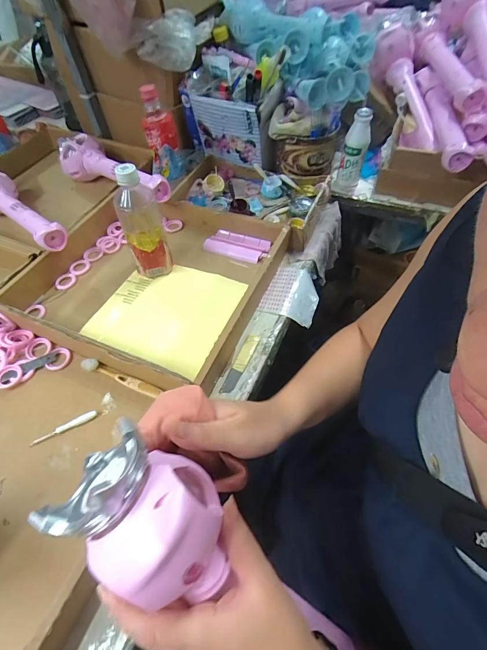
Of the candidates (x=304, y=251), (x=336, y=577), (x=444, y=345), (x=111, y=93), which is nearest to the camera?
(x=444, y=345)

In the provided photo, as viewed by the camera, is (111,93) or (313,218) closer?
(313,218)

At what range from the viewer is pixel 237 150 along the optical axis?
0.716 meters

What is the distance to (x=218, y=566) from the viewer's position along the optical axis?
228 mm

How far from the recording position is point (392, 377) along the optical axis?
0.278m

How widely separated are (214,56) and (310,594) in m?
0.925

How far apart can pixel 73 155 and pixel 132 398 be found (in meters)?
0.590

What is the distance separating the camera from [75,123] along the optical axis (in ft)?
2.863

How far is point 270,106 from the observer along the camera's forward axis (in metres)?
0.654

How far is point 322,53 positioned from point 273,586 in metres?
0.858

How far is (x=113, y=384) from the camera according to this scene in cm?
46.8

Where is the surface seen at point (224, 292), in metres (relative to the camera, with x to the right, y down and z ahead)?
(-0.033, -0.057, 0.571)

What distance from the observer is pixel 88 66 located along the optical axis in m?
0.679

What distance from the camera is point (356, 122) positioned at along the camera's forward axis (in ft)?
2.177

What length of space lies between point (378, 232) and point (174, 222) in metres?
0.616

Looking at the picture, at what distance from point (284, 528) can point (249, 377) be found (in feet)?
0.663

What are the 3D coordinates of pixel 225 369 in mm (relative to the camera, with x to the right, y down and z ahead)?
(-27, 66, 482)

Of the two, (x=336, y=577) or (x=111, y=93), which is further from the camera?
(x=111, y=93)

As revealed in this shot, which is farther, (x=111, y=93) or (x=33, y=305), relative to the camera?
(x=111, y=93)

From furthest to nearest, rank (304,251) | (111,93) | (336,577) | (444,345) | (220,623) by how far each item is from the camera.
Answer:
(111,93), (304,251), (336,577), (444,345), (220,623)

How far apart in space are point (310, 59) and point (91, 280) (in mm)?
628

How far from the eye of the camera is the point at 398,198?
703 millimetres

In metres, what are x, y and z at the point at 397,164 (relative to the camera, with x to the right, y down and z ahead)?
(0.314, -0.328, 0.671)
